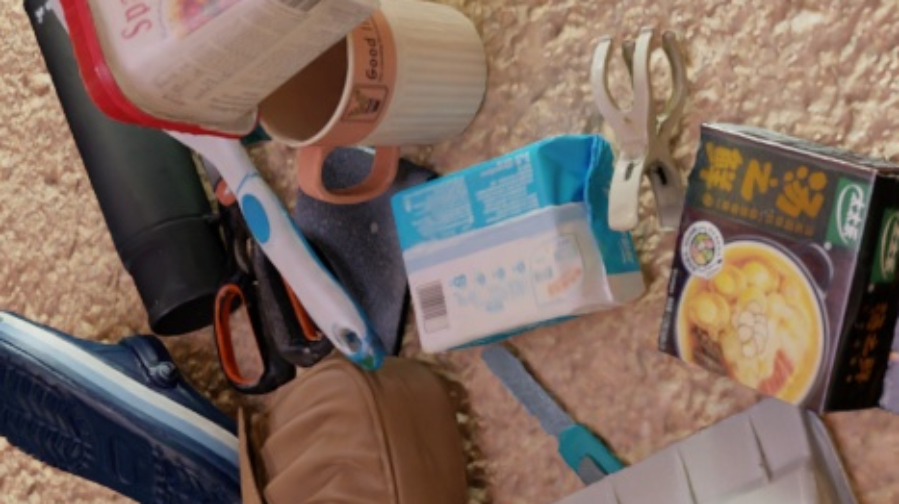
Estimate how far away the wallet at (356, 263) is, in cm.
102.0
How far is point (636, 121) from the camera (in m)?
0.851
